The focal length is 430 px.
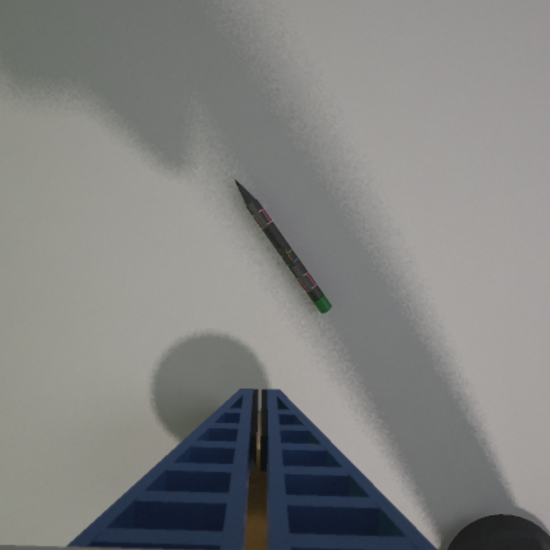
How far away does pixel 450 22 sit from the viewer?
1.009 feet

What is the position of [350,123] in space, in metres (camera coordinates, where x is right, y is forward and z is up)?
(0.056, 0.314, 0.113)

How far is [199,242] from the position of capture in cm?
32.0

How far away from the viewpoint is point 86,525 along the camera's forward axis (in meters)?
0.339

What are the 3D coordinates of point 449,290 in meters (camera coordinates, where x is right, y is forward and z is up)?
(0.129, 0.326, -0.010)

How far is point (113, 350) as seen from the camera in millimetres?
327

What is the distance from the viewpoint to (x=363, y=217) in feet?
1.050

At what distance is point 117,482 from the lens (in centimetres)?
33.6

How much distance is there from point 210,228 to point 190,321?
0.071 meters

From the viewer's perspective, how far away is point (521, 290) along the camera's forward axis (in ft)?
1.070

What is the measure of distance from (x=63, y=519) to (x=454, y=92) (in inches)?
17.18

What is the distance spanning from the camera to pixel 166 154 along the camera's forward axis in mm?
314

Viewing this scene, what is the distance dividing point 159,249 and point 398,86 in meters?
0.214
